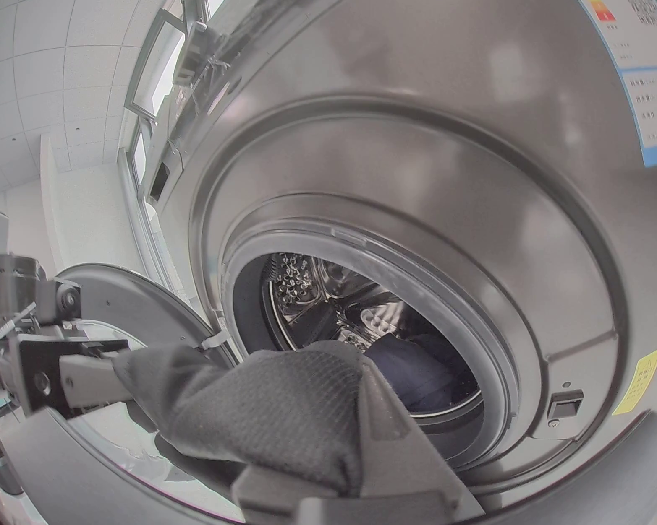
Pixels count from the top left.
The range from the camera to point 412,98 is 2.5 in.
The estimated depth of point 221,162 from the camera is 6.1 in.
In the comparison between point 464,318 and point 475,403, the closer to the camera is point 464,318.
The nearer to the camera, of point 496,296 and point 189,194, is point 496,296.
